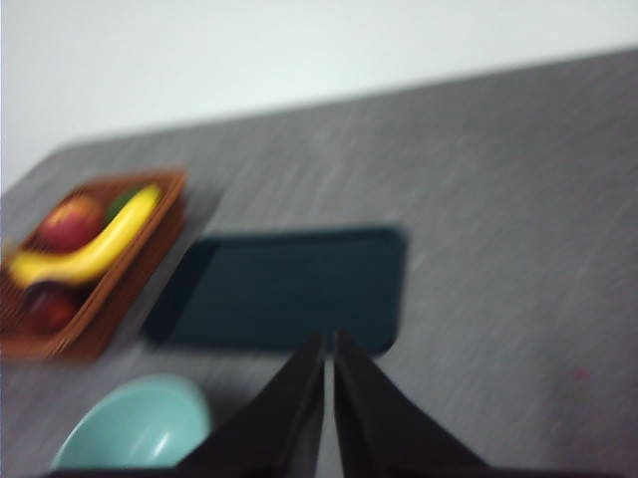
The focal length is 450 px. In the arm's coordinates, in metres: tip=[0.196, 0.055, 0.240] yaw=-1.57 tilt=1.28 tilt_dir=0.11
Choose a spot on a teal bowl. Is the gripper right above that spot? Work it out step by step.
Teal bowl: pixel (135, 423)
Going straight down, the gripper lands: below the picture
Offset right in the picture ~ -0.218 m
Offset up in the picture ~ 0.105 m
Picture right, in the arm's axes = (cos(yaw), sin(yaw)) = (cos(-1.57), sin(-1.57)) = (0.001, -1.000)
Picture up, in the arm's axes = (-sin(yaw), cos(yaw)) = (1.000, 0.001)
Move = offset right * picture right + offset up * picture up = -0.218 * (0.001, -1.000) + 0.105 * (1.000, 0.001) = (0.105, 0.218) m
New position = tip + move = (0.196, 0.055) + (0.105, 0.218) = (0.301, 0.273) m
Length of the move = sqrt(0.105**2 + 0.218**2) = 0.242 m
Lined up (within 0.02 m)? 0.242 >= 0.02, so no
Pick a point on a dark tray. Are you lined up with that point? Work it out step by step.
Dark tray: pixel (290, 289)
Going straight down, the gripper lands: below the picture
Offset right in the picture ~ -0.109 m
Offset up in the picture ~ 0.243 m
Picture right, in the arm's axes = (cos(yaw), sin(yaw)) = (cos(-1.57), sin(-1.57)) = (0.001, -1.000)
Picture up, in the arm's axes = (-sin(yaw), cos(yaw)) = (1.000, 0.001)
Move = offset right * picture right + offset up * picture up = -0.109 * (0.001, -1.000) + 0.243 * (1.000, 0.001) = (0.243, 0.109) m
New position = tip + move = (0.196, 0.055) + (0.243, 0.109) = (0.439, 0.164) m
Length of the move = sqrt(0.243**2 + 0.109**2) = 0.266 m
Lined up (within 0.02 m)? 0.266 >= 0.02, so no
